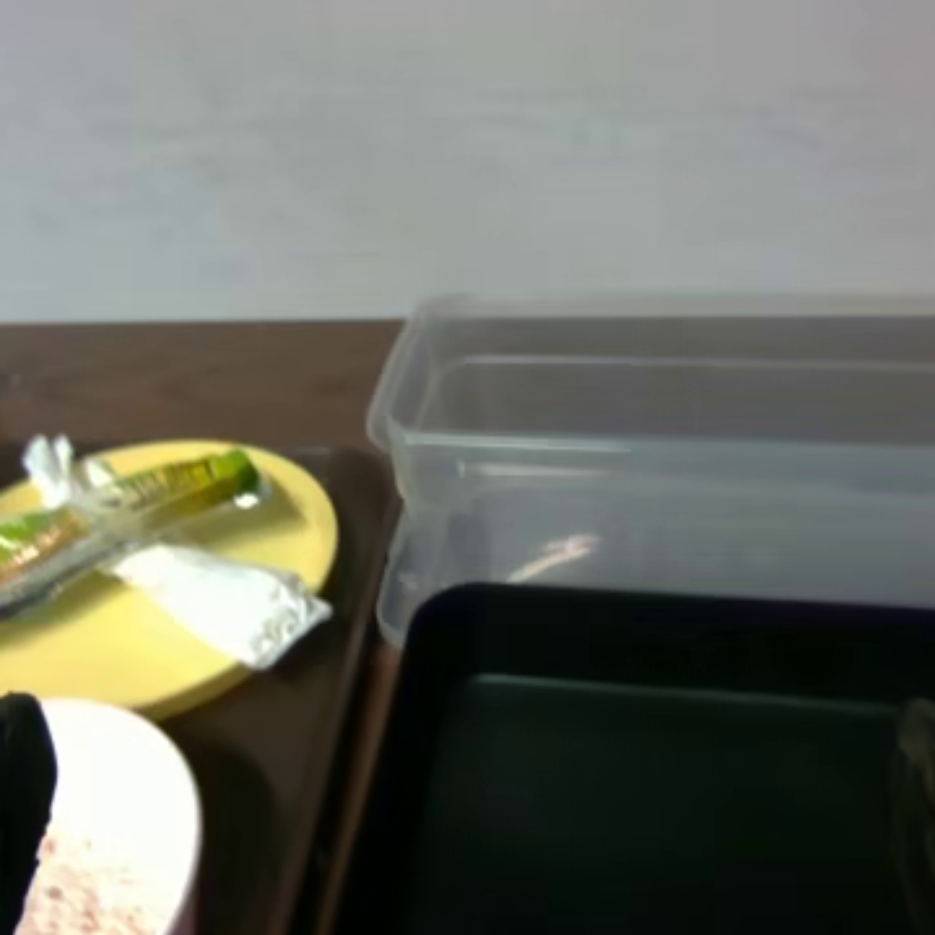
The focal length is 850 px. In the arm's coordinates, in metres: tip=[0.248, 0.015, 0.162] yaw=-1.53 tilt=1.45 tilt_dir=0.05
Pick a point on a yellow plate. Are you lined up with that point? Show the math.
Yellow plate: at (97, 648)
Going straight down, the gripper lands: below the picture
Gap right in the picture: about -0.163 m
Gap up in the picture: about 0.191 m
Picture right, in the arm's axes = (cos(yaw), sin(yaw)) = (cos(-1.53), sin(-1.53)) = (0.041, -0.999)
Picture up, in the arm's axes = (-sin(yaw), cos(yaw)) = (0.999, 0.041)
Move = gap right * picture right + gap up * picture up = -0.163 * (0.041, -0.999) + 0.191 * (0.999, 0.041) = (0.184, 0.171) m
Goal = tip + move = (0.248, 0.015) + (0.184, 0.171) = (0.432, 0.186) m
Distance to move = sqrt(0.184^2 + 0.171^2) = 0.251 m
Lined up (within 0.02 m)? 0.251 >= 0.02, so no
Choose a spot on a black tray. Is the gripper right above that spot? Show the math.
Black tray: at (635, 762)
Going straight down, the gripper lands: below the picture
Gap right in the picture: about 0.048 m
Gap up in the picture: about 0.134 m
Picture right, in the arm's axes = (cos(yaw), sin(yaw)) = (cos(-1.53), sin(-1.53)) = (0.041, -0.999)
Picture up, in the arm's axes = (-sin(yaw), cos(yaw)) = (0.999, 0.041)
Move = gap right * picture right + gap up * picture up = 0.048 * (0.041, -0.999) + 0.134 * (0.999, 0.041) = (0.136, -0.042) m
Goal = tip + move = (0.248, 0.015) + (0.136, -0.042) = (0.384, -0.027) m
Distance to move = sqrt(0.136^2 + (-0.042)^2) = 0.142 m
Lined up (within 0.02 m)? 0.142 >= 0.02, so no
